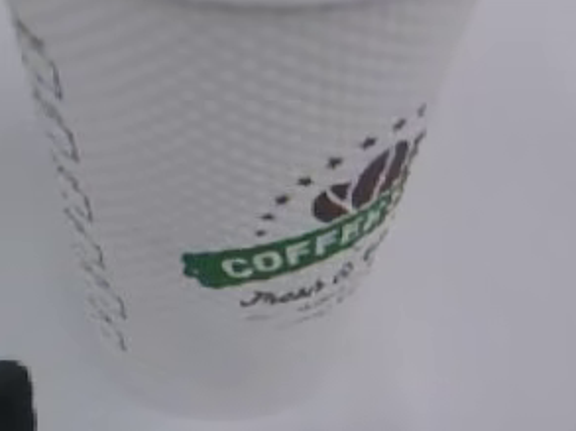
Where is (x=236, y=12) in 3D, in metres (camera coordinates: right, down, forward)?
(-0.006, -0.024, 0.113)

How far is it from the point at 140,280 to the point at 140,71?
0.174 feet

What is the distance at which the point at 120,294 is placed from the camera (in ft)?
0.576

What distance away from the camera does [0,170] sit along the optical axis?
249 millimetres

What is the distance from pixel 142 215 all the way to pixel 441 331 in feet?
0.312

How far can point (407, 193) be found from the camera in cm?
25.5

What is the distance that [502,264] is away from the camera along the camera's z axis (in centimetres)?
23.9

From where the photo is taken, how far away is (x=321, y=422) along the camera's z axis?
203 mm

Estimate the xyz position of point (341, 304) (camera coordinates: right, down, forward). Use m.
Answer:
(0.010, 0.017, 0.187)

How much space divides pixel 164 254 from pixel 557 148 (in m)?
0.151

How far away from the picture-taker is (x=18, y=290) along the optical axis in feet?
0.728

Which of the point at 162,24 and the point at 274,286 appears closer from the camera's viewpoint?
the point at 162,24

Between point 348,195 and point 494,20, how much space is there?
18.6 cm

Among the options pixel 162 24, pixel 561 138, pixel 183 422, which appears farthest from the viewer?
pixel 561 138

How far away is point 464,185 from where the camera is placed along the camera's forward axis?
0.259 m

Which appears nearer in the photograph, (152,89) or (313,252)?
(152,89)

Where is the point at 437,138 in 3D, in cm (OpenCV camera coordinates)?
(4.2, -2.2, 27.2)

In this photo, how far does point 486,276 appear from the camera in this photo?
236mm

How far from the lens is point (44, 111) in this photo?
0.150 m

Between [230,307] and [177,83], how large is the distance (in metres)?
0.057

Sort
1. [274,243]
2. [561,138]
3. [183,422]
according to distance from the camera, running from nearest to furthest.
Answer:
[274,243] < [183,422] < [561,138]

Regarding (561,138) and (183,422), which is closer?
(183,422)

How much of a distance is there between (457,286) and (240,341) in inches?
2.84
